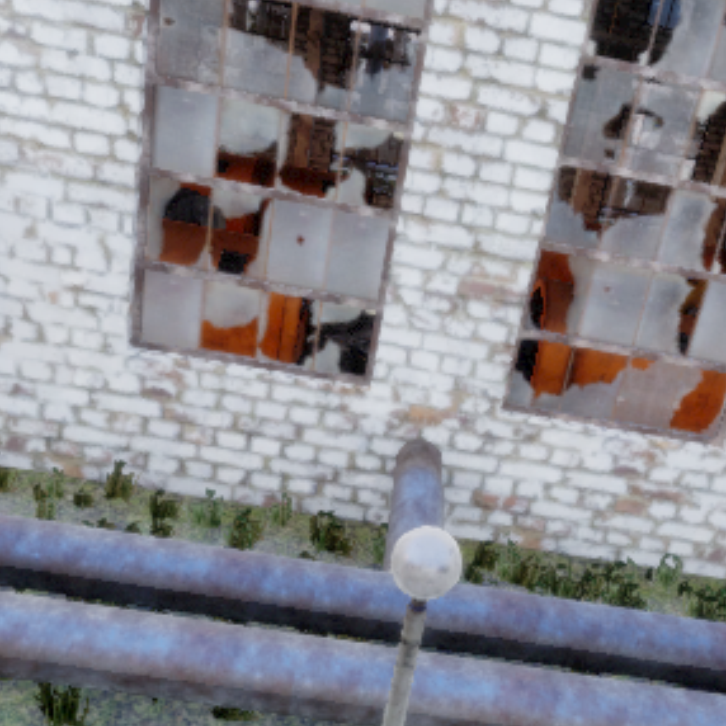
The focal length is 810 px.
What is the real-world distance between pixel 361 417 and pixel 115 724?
14.4ft

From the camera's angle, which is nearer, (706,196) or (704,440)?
(704,440)

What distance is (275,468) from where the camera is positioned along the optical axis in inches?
405

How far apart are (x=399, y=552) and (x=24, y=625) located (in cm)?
372

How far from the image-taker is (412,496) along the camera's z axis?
860cm

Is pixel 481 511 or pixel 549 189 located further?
pixel 481 511

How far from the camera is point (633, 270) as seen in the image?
22.7m

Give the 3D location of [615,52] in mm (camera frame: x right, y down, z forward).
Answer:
(7771, -9390, 24231)

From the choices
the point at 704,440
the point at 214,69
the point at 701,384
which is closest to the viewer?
the point at 704,440

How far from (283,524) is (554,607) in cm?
409

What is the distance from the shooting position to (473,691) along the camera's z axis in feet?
19.3

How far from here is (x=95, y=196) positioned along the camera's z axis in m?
9.45

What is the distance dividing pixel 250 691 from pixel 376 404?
453 centimetres

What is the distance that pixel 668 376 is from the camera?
40.7ft

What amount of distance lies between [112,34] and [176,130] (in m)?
19.1

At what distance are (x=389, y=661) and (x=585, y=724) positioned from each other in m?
1.53

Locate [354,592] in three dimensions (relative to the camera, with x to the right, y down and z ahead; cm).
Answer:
(-4, 196, 688)

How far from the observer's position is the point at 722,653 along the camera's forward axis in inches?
265

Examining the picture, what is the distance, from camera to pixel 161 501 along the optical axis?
32.2 ft

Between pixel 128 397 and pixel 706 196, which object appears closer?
pixel 128 397

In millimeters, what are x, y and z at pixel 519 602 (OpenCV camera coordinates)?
(1396, 2108, 6919)

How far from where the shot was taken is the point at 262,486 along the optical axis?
34.1ft

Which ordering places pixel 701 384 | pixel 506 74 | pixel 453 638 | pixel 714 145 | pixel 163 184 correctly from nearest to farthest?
1. pixel 453 638
2. pixel 506 74
3. pixel 701 384
4. pixel 163 184
5. pixel 714 145
